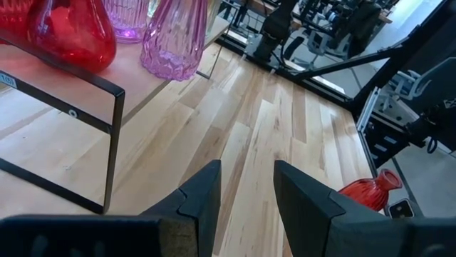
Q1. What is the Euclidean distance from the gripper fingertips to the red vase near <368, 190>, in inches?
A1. roughly 14.8 inches

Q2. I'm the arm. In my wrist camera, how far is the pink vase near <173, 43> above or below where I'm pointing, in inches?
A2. 2.3 inches up

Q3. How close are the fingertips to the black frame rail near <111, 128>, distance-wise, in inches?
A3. roughly 5.3 inches

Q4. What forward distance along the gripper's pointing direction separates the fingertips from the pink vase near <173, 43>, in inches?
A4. roughly 7.3 inches

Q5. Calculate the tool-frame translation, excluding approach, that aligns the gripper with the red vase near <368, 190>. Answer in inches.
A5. 9.0 inches to the right and 6.9 inches down

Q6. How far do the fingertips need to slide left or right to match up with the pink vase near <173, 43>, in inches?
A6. 3.0 inches to the left

